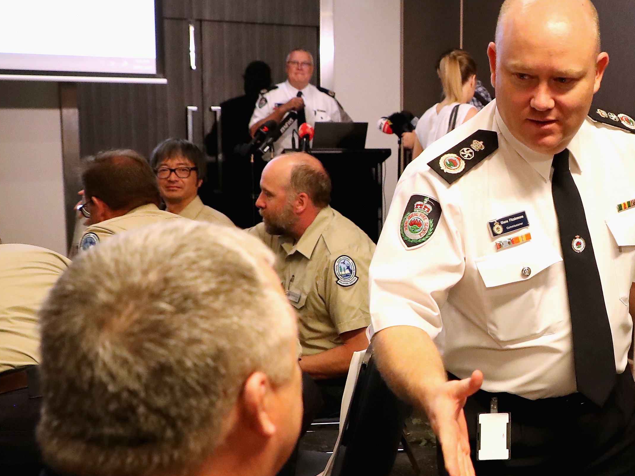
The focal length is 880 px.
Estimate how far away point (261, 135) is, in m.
6.727
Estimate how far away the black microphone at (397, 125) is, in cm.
685.5
